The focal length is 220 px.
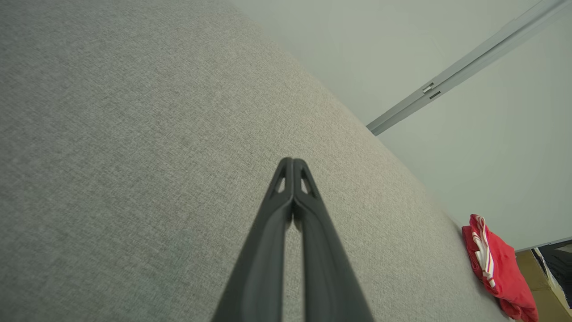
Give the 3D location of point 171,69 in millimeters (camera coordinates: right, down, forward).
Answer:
(-110, -82, 212)

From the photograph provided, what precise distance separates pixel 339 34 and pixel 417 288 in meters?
0.649

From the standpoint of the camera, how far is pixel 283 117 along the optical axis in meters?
0.277

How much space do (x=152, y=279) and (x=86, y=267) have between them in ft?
0.117

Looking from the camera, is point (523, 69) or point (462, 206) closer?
point (523, 69)

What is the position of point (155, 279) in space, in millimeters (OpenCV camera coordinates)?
(-80, 78, 132)

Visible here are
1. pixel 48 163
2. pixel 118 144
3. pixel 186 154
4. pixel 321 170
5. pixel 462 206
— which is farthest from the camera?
pixel 462 206

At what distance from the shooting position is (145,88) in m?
0.185

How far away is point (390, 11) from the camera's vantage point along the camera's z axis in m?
0.583

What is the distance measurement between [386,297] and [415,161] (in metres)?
0.744

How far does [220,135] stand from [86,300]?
0.143m

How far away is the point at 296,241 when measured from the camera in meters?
0.198

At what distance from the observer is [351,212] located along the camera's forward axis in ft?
0.864

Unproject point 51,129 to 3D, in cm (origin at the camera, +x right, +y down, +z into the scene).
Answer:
(-14.8, -1.6, 13.2)

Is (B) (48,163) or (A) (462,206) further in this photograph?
(A) (462,206)

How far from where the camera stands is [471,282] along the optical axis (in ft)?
1.257

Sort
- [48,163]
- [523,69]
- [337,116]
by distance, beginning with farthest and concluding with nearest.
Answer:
[523,69], [337,116], [48,163]

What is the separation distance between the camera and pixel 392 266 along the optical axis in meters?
0.259

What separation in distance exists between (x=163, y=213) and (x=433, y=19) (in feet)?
2.484

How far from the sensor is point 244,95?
255 millimetres

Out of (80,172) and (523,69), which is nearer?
(80,172)

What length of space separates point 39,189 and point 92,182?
25 mm

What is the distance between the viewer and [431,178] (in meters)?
0.870
